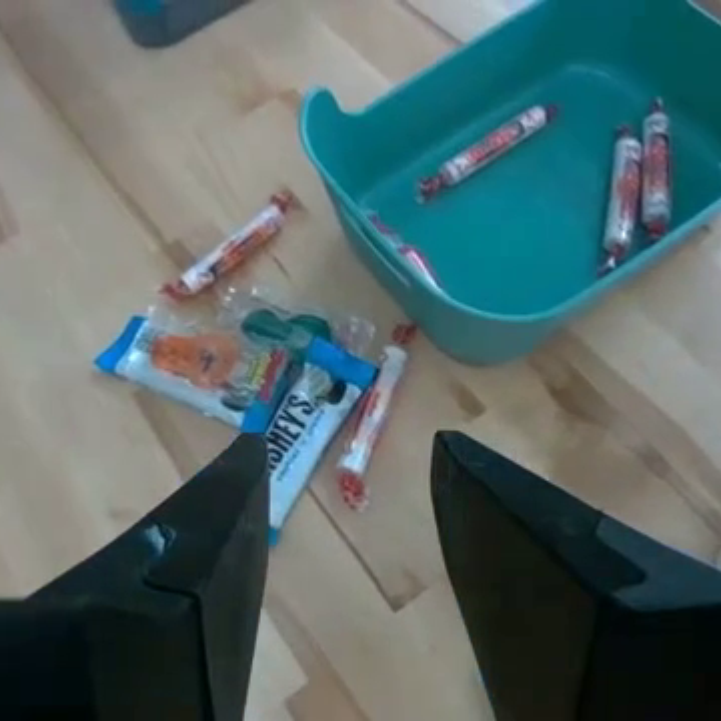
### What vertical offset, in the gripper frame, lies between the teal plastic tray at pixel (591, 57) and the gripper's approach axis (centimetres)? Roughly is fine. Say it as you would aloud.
up eight centimetres

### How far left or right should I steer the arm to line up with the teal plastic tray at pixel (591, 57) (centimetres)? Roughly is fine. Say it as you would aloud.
right fourteen centimetres

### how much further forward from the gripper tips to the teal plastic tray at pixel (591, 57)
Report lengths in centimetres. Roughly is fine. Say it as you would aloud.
twenty-nine centimetres

